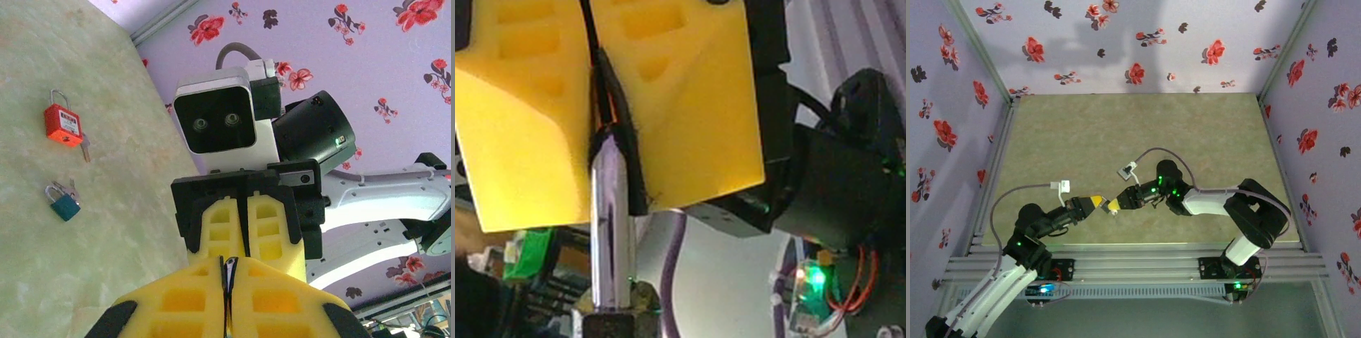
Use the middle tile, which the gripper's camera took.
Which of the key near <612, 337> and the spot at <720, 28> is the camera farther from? spot at <720, 28>
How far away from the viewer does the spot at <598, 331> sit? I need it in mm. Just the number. 77
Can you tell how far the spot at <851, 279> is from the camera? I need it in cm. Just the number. 37.8
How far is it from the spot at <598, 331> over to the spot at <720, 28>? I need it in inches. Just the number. 2.0
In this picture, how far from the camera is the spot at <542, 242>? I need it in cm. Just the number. 248.6
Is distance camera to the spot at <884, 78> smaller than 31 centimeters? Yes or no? no
